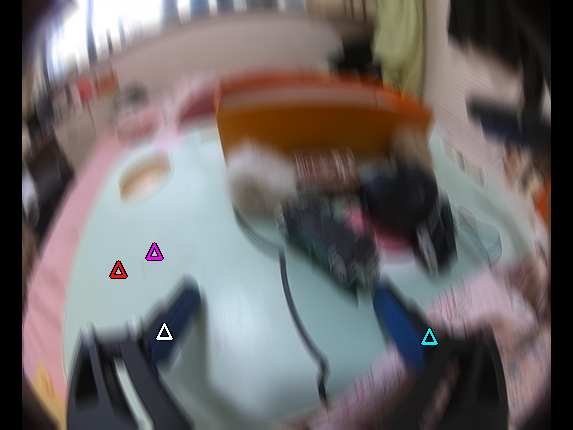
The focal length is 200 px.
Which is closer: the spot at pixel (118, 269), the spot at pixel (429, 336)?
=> The spot at pixel (429, 336)
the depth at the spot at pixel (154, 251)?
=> 130 mm
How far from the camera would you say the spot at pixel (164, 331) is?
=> 67 mm
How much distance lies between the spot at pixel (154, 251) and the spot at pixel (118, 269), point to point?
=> 39 mm
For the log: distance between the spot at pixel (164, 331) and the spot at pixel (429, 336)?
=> 107 mm
